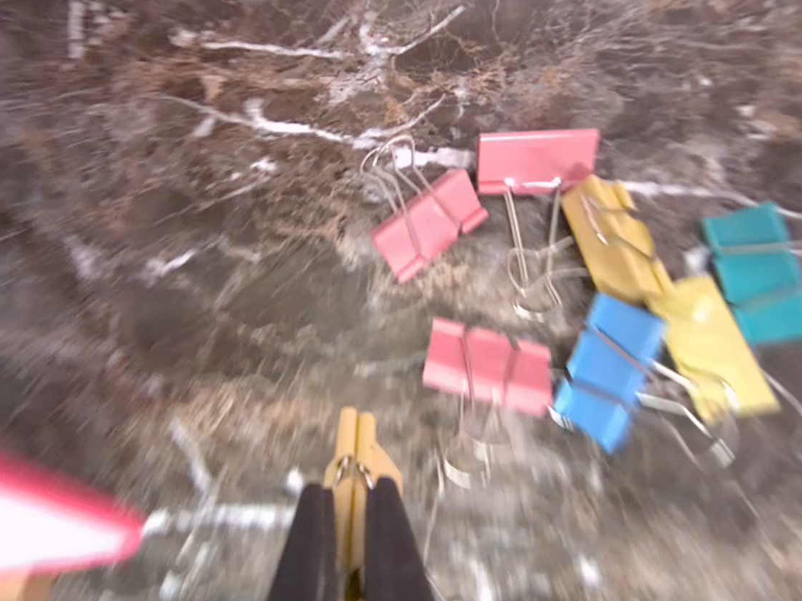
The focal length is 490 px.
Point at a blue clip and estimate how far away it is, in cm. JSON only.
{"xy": [596, 398], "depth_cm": 19.3}
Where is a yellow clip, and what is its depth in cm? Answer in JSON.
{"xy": [629, 275], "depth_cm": 19.4}
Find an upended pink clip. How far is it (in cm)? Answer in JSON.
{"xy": [475, 365], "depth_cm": 20.4}
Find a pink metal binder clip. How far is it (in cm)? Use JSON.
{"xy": [441, 212], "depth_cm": 22.3}
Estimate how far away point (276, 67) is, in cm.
26.8
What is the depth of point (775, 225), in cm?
19.5
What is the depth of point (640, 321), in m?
0.189
